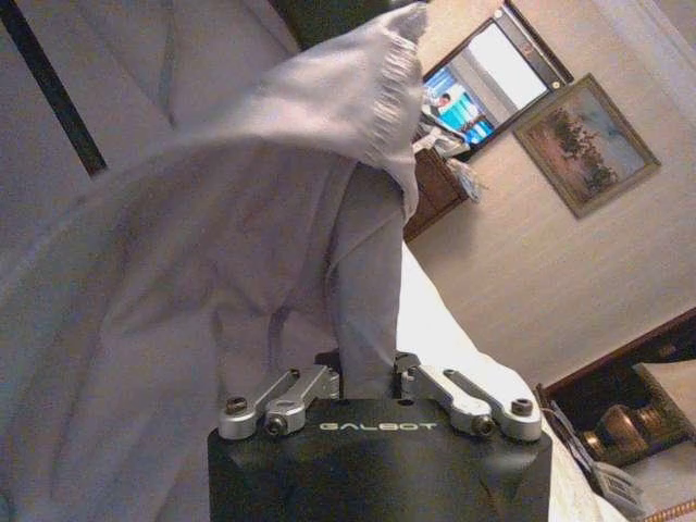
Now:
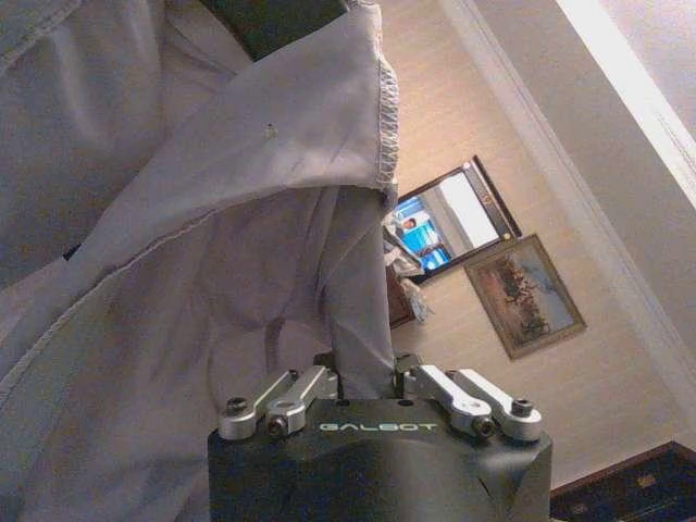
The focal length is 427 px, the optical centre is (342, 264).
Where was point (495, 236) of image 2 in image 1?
[542, 89]
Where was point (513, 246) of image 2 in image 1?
[565, 94]
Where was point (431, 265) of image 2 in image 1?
[475, 140]
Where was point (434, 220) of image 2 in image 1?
[470, 91]
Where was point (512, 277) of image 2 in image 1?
[568, 130]
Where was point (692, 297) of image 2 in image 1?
out of view
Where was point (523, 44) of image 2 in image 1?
out of view
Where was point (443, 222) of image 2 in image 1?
[480, 91]
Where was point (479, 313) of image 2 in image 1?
[536, 178]
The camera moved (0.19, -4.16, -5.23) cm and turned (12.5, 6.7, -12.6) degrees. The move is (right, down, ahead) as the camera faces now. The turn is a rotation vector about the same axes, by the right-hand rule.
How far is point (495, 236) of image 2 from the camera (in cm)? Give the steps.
In image 1: (542, 89)
Lens distortion: small
Without the rotation = (542, 89) rotated by (-12.5, -6.7, 12.6) degrees = (496, 232)
Disparity in y = 232 - 236 = -4 px, too small to triangulate
Depth by eye ~ 343.2 cm
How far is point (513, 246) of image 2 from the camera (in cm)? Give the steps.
In image 1: (565, 94)
Lens distortion: small
Without the rotation = (565, 94) rotated by (-12.5, -6.7, 12.6) degrees = (515, 241)
Disparity in y = 241 - 246 = -5 px, too small to triangulate
Depth by eye ~ 342.5 cm
